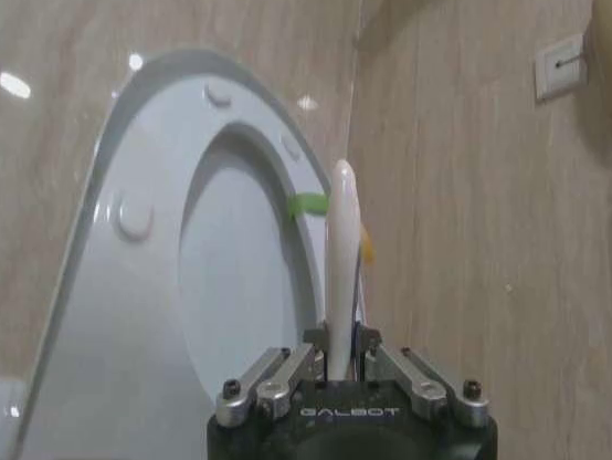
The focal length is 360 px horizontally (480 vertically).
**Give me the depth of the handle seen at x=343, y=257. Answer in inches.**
7.8

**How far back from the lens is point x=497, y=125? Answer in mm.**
791

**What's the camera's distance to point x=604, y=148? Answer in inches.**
24.3

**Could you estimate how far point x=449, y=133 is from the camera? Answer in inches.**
34.9

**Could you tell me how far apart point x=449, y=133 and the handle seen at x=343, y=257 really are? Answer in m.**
0.792

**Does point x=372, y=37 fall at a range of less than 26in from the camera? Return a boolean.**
false

